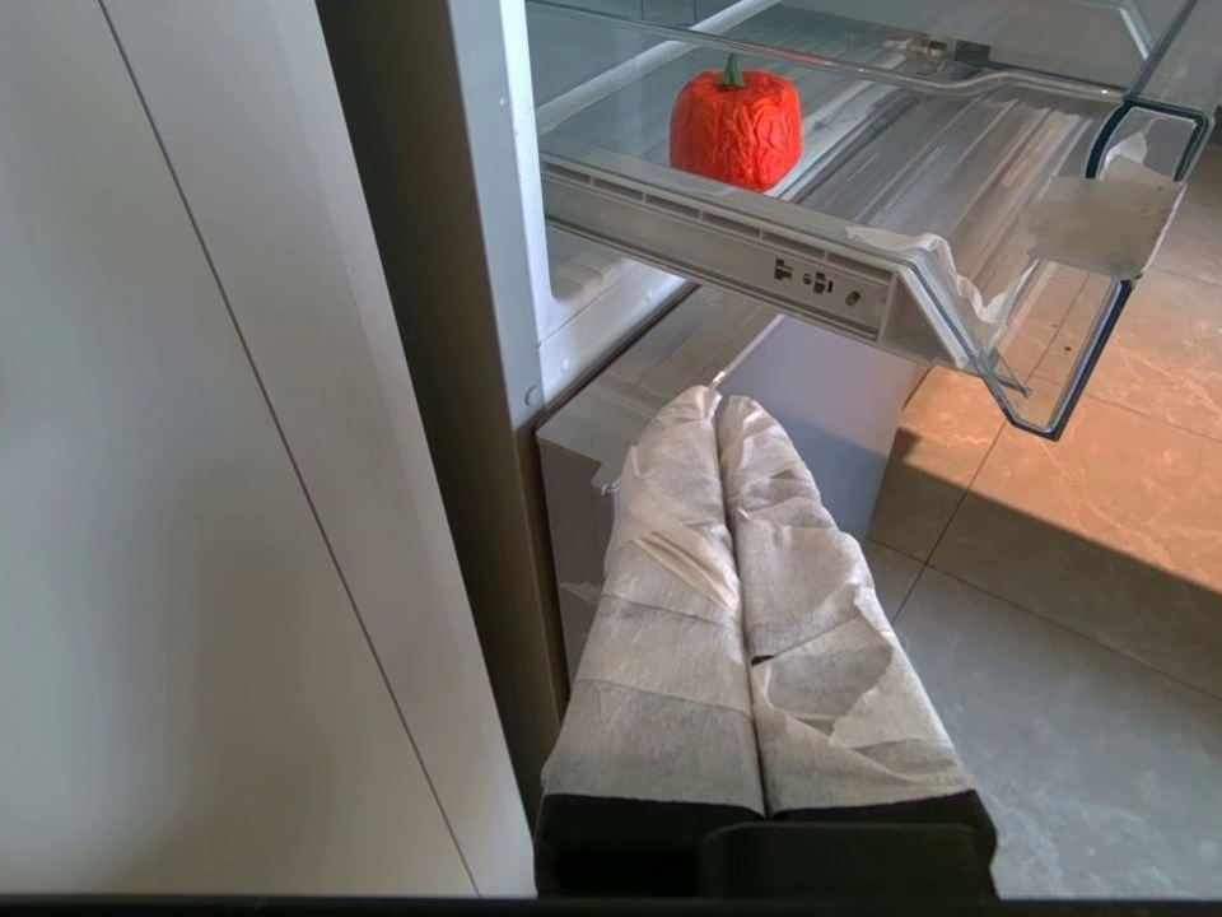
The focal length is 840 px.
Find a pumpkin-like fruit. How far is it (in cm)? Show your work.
Position in the image: (735, 119)
Edges: (675, 102), (801, 138)
Apparent size = √((801 − 675)² + (138 − 102)²) = 131 px
Physical size ≈ 7.4 cm
Distance from the camera = focal length × physical size ÷ apparent size = 840 × 7.4 ÷ 131 = 47.5 cm
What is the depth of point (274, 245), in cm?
29.3
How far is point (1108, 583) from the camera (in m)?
1.319
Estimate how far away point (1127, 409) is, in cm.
158.3
